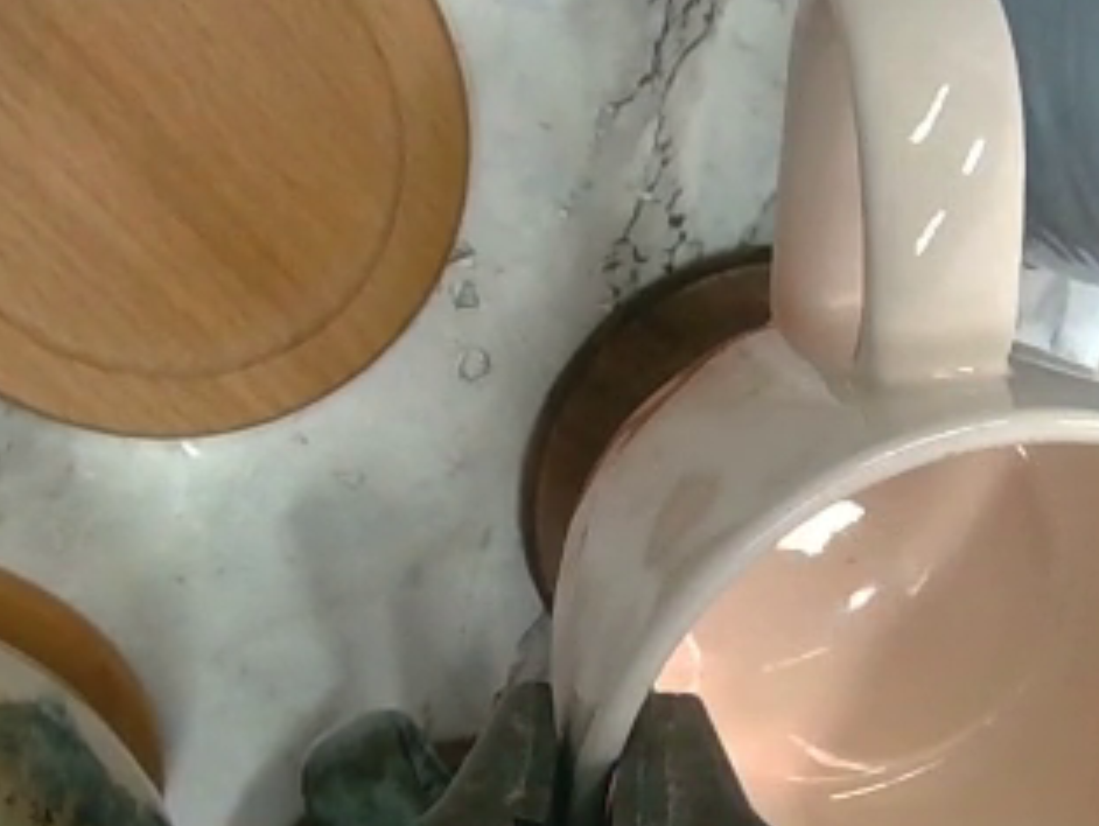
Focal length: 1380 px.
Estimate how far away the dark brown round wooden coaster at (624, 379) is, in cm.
24.0
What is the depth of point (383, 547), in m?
0.242
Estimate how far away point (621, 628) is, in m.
0.125
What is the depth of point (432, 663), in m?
0.255
